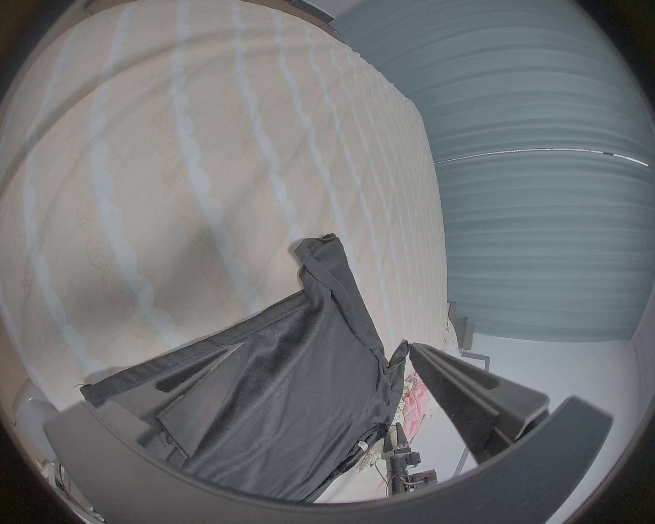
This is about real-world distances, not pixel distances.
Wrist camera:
Checking: how far is point (377, 276) from point (388, 271)? Roughly is fine. Spell it out.
Answer: Forty-nine millimetres.
Report the depth value at point (265, 295). Roughly is fine. Spell it out.
Answer: One hundred sixty-nine millimetres.
Depth-wise, which is further back, point (336, 389) or point (413, 246)?
Answer: Point (413, 246).
Tell me how far it is between point (413, 246) and point (265, 295). Roughly is fine. Spell it out.
Answer: Four hundred sixty-seven millimetres.
Q: distance between point (432, 386) and point (311, 232)? Roughly is fine. Spell it out.
Answer: One hundred eighty-six millimetres.
What's the depth to point (432, 386)? Roughly is fine. Spell it out.
Answer: Sixty-three millimetres.
How far into the scene is point (388, 271), counting from the camera? Roughly is fine. Spell it out.
Answer: Three hundred sixty-six millimetres.
